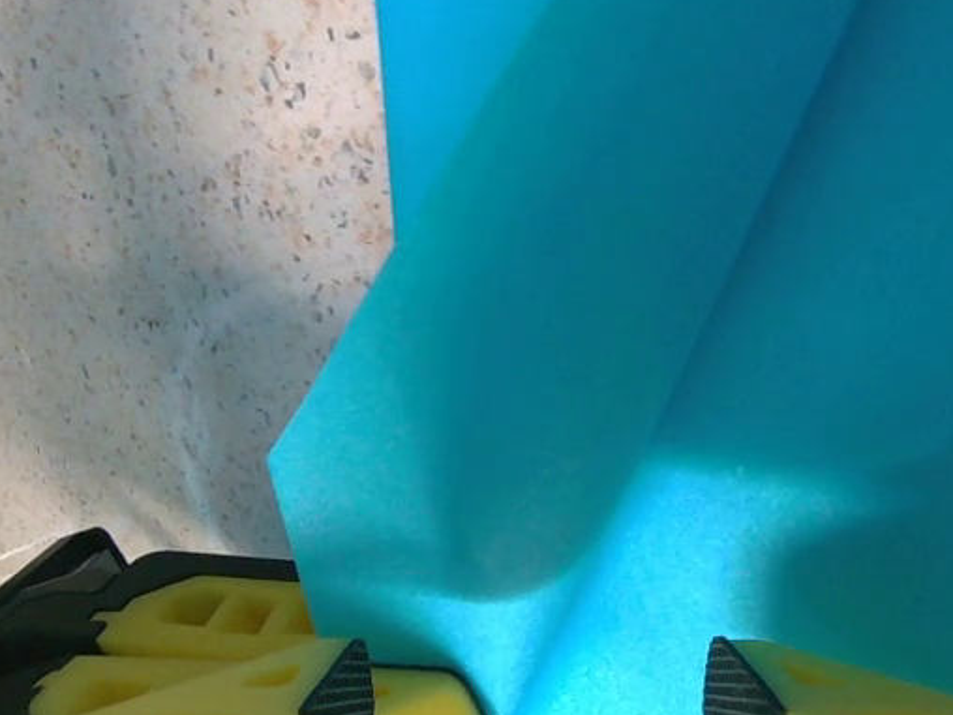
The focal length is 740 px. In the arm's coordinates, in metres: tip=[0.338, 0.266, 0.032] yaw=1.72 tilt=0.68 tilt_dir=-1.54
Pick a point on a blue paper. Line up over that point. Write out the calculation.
Blue paper: pixel (556, 473)
Spot straight below the gripper: (628, 593)
Gap right in the picture ~ -0.007 m
Gap up in the picture ~ 0.021 m
Picture right, in the arm's axes = (cos(yaw), sin(yaw)) = (cos(1.72), sin(1.72)) = (-0.149, 0.989)
Picture up, in the arm's axes = (-sin(yaw), cos(yaw)) = (-0.989, -0.149)
Move = gap right * picture right + gap up * picture up = -0.007 * (-0.149, 0.989) + 0.021 * (-0.989, -0.149) = (-0.020, -0.010) m
Goal = tip + move = (0.338, 0.266) + (-0.020, -0.010) = (0.318, 0.256) m
Distance to move = sqrt((-0.020)**2 + (-0.010)**2) = 0.022 m
Lined up before the move (within 0.02 m)? 0.022 >= 0.02, so no
